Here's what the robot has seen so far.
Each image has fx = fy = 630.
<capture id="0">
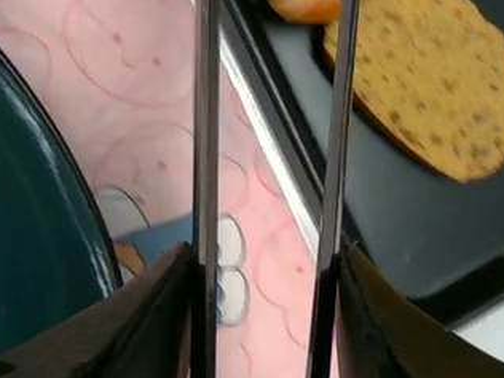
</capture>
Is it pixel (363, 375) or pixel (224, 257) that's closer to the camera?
pixel (363, 375)
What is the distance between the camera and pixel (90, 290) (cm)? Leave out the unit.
28.8
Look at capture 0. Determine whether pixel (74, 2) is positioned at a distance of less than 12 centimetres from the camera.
no
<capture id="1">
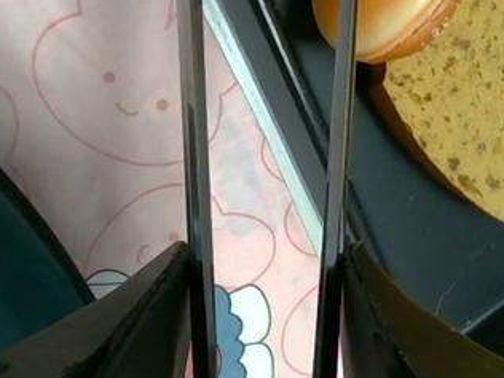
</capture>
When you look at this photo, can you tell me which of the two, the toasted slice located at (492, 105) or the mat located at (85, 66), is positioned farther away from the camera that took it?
toasted slice
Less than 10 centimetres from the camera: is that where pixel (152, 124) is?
no
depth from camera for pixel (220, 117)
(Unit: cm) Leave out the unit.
23.3
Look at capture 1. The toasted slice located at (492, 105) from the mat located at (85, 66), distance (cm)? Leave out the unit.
15.8
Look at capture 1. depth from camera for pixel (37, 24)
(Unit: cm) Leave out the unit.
20.3
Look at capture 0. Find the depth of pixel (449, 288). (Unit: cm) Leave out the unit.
34.1
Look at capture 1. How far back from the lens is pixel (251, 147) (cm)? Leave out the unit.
24.1
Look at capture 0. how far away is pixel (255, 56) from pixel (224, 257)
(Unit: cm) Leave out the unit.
10.2
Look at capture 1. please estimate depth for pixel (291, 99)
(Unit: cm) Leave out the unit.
24.1
